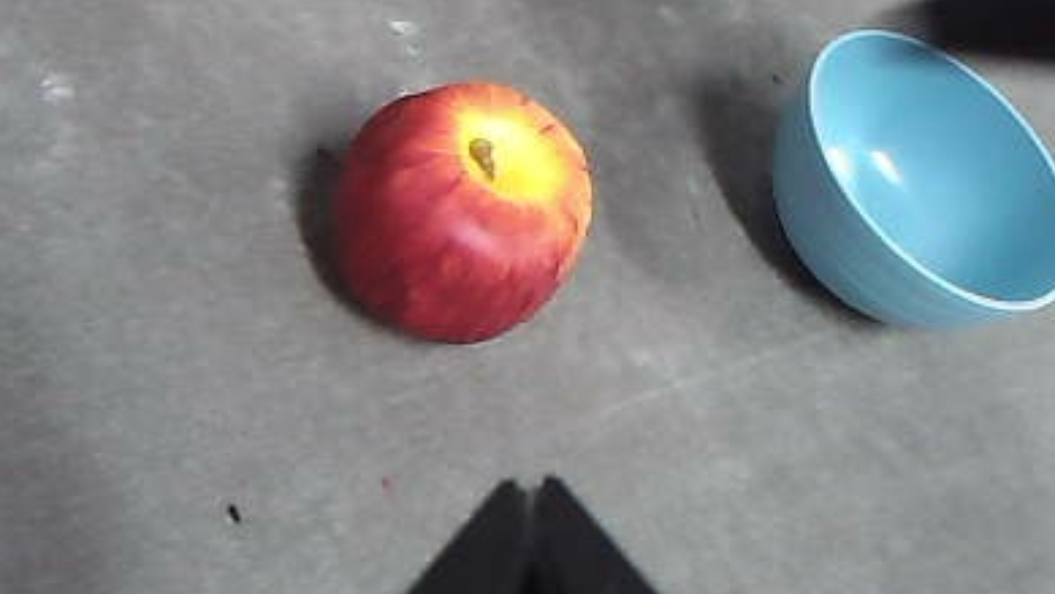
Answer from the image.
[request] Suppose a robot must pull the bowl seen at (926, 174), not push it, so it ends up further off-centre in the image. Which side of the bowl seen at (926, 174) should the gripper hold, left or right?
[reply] right
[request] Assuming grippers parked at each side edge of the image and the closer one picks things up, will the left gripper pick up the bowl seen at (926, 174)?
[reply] no
